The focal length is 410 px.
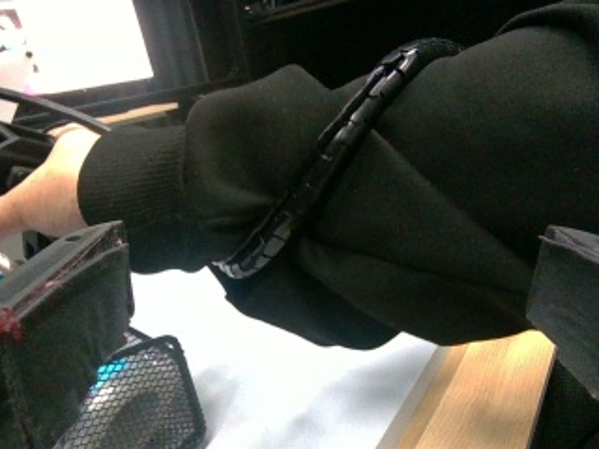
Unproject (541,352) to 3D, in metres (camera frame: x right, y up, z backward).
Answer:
(0.155, -0.082, -0.260)

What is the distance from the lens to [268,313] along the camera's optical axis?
0.608 ft

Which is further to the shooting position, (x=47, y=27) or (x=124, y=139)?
(x=47, y=27)

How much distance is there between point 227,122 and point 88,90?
6.230 feet

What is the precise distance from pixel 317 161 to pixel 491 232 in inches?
2.68

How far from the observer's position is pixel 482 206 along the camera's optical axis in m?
0.146

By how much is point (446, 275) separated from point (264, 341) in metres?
0.188

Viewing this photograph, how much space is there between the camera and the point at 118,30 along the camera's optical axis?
5.845ft

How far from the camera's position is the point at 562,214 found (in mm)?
139

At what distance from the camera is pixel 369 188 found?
15.4cm

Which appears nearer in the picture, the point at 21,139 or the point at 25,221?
the point at 25,221

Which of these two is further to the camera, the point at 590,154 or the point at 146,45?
the point at 146,45

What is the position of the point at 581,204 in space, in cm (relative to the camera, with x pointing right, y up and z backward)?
(9.4, 0.7, -13.7)

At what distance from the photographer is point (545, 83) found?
0.136 metres

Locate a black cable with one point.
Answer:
(336,148)

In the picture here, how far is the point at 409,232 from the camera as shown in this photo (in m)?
0.151

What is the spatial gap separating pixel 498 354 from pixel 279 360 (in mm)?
145

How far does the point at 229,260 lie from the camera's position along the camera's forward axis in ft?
0.573
